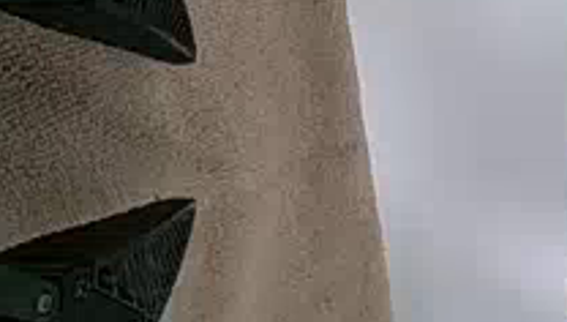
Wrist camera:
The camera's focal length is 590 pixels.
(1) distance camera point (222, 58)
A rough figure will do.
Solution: 239 mm
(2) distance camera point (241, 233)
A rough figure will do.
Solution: 265 mm
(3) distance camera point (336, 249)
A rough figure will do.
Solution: 307 mm
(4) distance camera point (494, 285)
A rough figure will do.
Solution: 500 mm
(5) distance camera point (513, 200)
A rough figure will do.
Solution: 489 mm
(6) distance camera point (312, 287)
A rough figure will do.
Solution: 306 mm
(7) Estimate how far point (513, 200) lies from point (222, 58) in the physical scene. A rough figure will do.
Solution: 344 mm
